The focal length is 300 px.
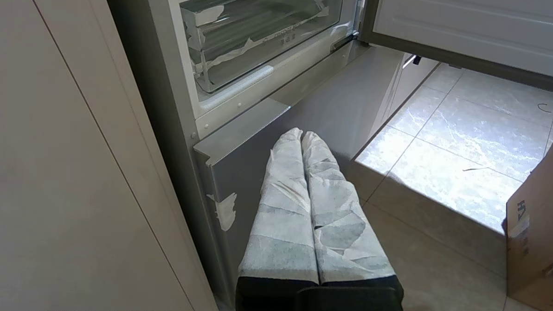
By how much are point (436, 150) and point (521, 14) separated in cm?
118.5

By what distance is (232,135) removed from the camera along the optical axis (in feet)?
1.72

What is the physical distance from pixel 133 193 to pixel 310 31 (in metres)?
0.50

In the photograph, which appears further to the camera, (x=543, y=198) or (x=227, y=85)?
(x=543, y=198)

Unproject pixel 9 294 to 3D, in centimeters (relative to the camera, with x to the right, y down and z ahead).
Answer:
(-34.8, 18.2, 39.2)

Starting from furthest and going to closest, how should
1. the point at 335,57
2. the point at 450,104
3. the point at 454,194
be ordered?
the point at 450,104
the point at 454,194
the point at 335,57

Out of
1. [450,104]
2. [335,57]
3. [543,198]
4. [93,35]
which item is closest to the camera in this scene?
[93,35]

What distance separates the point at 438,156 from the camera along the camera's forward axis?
1626 mm

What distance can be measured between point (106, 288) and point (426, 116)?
73.57 inches

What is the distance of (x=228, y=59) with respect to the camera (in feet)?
1.70

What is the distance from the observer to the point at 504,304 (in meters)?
1.08

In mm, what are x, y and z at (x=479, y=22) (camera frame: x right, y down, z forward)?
(401, -265, 609)

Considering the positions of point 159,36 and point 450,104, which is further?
point 450,104

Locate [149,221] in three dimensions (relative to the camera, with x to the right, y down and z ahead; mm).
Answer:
(-229, 118, 541)

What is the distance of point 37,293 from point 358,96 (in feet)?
2.70

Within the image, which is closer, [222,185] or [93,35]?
[93,35]

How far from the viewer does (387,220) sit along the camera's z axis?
1.34 meters

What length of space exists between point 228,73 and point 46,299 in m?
0.44

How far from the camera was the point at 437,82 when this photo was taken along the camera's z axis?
216.0 centimetres

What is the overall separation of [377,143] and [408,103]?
1.595ft

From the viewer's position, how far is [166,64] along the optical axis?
0.40 m

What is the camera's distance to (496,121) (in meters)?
1.84

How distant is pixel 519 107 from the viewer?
193.8 cm
